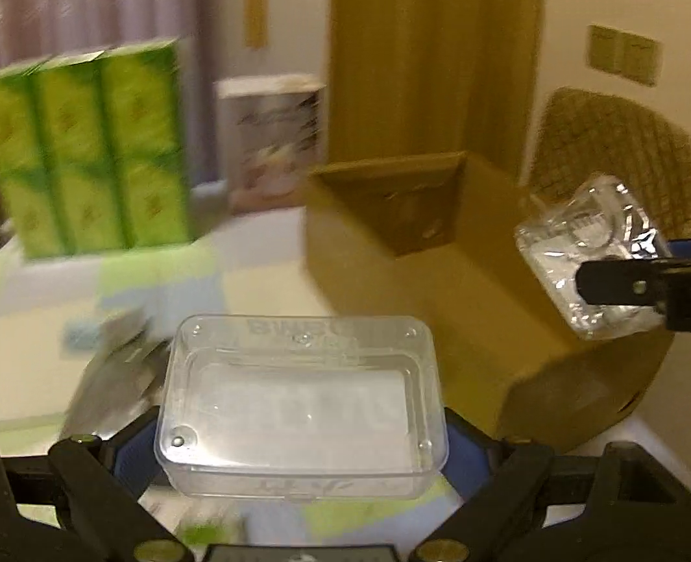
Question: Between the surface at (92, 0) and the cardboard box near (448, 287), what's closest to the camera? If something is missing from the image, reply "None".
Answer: cardboard box near (448, 287)

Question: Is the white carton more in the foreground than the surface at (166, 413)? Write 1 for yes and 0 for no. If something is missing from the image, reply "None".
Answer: 0

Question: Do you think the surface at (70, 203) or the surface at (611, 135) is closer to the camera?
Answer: surface at (70, 203)

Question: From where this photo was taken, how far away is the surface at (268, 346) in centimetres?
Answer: 14.4

